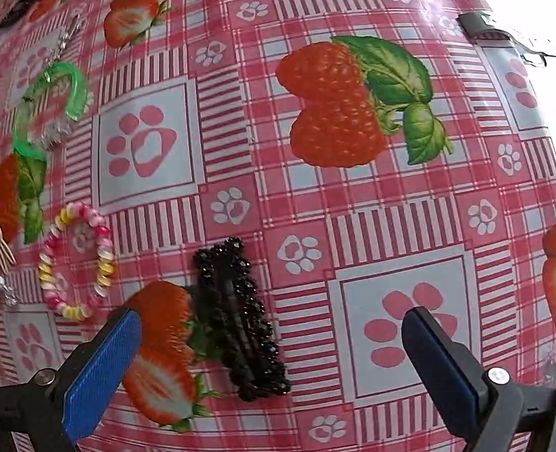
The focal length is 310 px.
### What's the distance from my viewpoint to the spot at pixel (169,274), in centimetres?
15.3 centimetres.

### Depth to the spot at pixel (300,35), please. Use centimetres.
Estimated at 15.6 centimetres.

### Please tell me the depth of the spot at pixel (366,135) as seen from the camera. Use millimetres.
About 147 millimetres.

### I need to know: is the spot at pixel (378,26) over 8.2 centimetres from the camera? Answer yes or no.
Yes

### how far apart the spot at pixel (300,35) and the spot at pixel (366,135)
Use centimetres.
I'd say 7.3 centimetres.

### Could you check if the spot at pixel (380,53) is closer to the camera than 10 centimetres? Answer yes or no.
No

